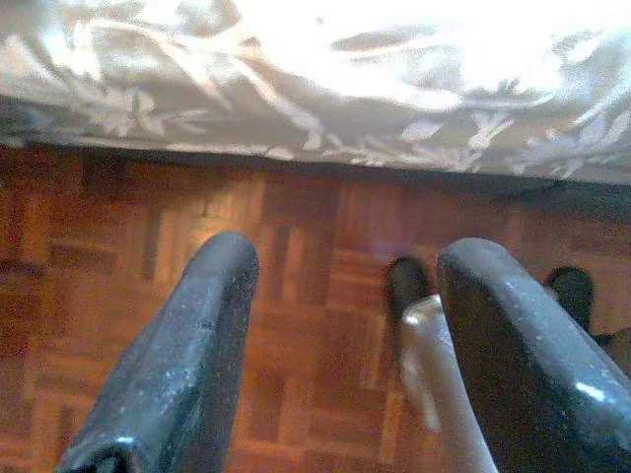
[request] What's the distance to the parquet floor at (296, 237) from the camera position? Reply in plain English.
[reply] The picture puts the parquet floor at (296, 237) at a depth of 67.8 cm.
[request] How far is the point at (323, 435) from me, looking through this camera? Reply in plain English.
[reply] The point at (323, 435) is at a depth of 69.0 cm.
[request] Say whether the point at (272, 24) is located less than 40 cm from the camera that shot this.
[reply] yes
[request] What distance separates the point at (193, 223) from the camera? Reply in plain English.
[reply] Seen from the camera, the point at (193, 223) lies at a depth of 68.4 cm.
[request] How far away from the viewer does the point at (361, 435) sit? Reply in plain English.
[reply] The distance from the camera to the point at (361, 435) is 68.8 cm.
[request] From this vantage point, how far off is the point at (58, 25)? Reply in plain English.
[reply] From where the picture was taken, the point at (58, 25) is about 25.6 cm away.
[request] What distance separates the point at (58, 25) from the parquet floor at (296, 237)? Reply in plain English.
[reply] The point at (58, 25) and the parquet floor at (296, 237) are 46.4 cm apart.
